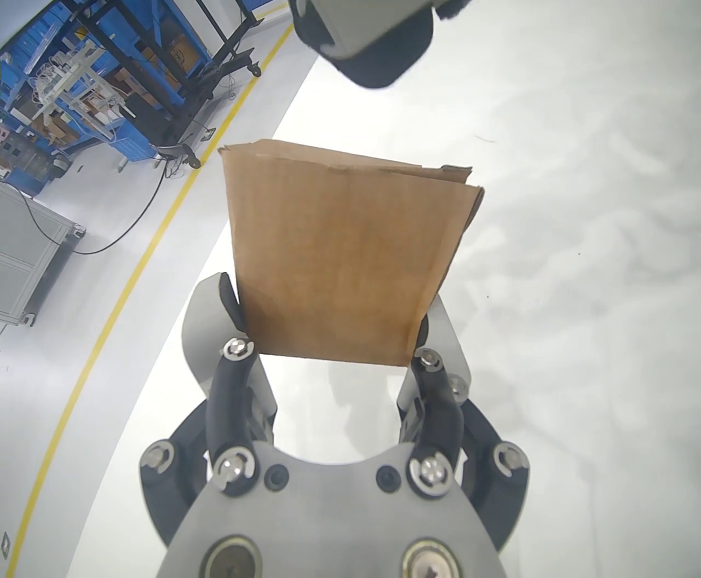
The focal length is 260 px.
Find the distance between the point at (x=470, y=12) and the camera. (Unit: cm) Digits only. 35.4
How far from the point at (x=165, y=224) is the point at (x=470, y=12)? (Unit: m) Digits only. 1.916
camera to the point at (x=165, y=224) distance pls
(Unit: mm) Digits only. 1723
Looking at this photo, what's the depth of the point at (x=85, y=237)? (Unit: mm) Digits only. 2257
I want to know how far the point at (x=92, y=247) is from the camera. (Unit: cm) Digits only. 209.1
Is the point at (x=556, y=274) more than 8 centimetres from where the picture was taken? yes
